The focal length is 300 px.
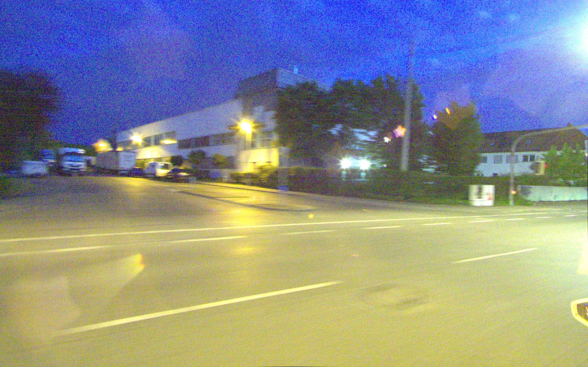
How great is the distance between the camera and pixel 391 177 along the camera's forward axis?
21.6 metres

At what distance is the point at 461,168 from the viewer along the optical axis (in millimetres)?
24386

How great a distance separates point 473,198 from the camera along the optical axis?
21382mm

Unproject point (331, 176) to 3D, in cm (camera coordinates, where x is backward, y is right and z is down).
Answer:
(-2429, 288, -73)

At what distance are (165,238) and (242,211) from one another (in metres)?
6.20

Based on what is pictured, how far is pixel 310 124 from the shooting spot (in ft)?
109

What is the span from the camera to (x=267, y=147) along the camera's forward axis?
3415 cm

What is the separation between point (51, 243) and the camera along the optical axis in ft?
21.2

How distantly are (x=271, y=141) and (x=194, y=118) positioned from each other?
1773cm

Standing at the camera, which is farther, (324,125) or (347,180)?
(324,125)

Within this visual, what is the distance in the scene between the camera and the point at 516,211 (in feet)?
63.2

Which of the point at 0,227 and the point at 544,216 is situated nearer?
the point at 0,227

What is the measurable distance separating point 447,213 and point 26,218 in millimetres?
18242

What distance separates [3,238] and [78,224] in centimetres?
204

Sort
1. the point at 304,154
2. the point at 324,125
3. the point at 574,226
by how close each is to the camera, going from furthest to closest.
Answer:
the point at 304,154 → the point at 324,125 → the point at 574,226

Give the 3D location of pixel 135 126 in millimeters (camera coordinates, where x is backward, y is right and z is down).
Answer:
(-63356, -33752, -11892)

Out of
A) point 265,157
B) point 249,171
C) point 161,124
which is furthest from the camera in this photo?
point 161,124

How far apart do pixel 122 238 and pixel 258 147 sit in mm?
28936

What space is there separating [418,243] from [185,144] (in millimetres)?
45901

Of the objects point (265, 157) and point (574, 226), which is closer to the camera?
point (574, 226)

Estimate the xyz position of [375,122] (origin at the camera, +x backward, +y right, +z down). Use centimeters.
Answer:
(-2996, 786, -605)

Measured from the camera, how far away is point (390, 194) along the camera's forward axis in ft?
71.4

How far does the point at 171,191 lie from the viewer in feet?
71.3
